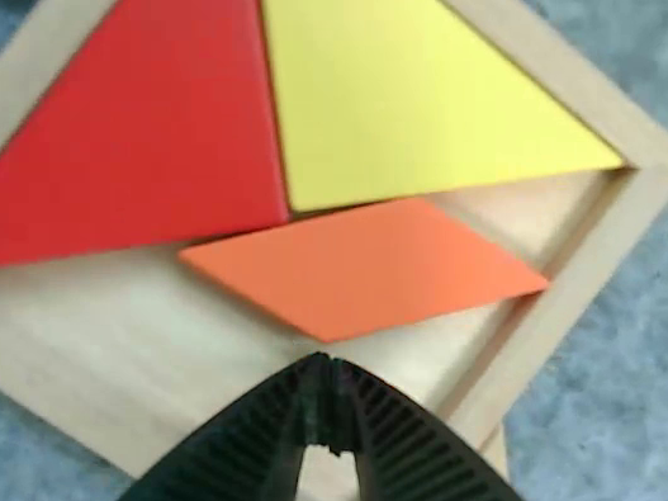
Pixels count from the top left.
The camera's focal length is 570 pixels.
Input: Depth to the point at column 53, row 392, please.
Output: 4 inches
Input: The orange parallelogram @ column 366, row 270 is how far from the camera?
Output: 4 inches
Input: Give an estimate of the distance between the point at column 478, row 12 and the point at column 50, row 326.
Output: 4 inches
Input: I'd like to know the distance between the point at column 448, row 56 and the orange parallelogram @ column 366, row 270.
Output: 2 inches
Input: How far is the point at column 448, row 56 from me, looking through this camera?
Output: 4 inches
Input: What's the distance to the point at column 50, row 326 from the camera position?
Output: 5 inches
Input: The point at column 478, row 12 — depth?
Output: 4 inches
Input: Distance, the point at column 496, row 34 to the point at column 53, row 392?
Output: 4 inches
